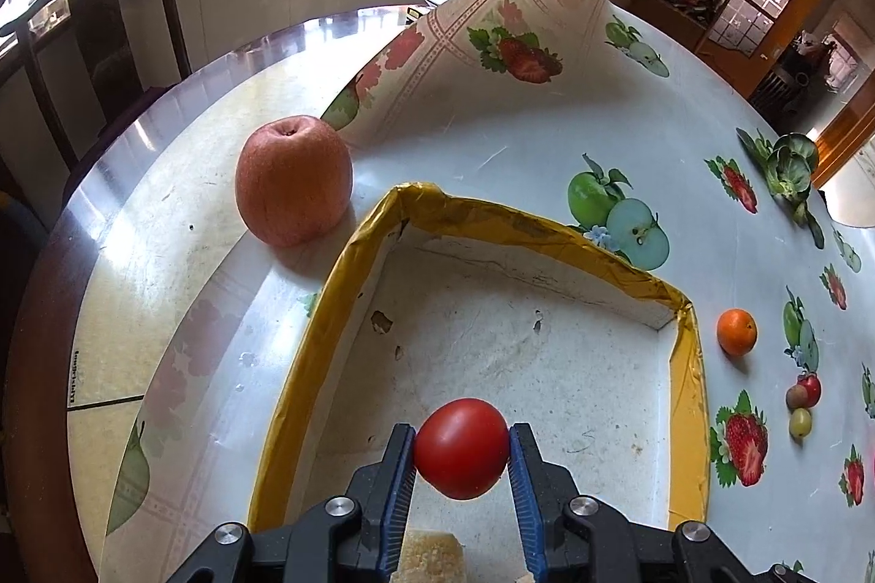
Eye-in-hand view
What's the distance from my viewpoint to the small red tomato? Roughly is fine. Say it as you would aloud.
eleven centimetres

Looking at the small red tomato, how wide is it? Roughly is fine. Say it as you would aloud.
three centimetres

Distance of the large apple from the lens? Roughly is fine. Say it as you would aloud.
sixteen centimetres

